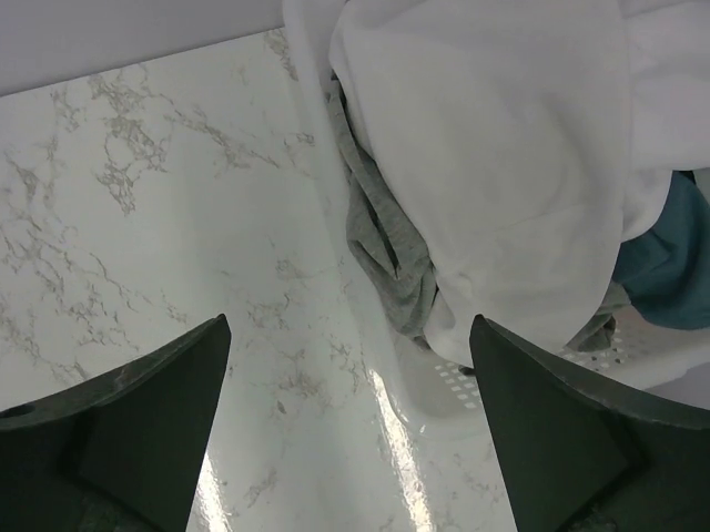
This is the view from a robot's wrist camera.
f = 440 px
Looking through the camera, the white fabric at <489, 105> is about 25.9 centimeters away.
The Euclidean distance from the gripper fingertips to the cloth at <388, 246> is 14.0 centimeters.
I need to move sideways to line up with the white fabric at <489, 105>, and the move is 8.5 centimeters to the right.
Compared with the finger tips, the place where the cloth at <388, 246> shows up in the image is higher.
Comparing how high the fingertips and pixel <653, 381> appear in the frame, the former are higher.
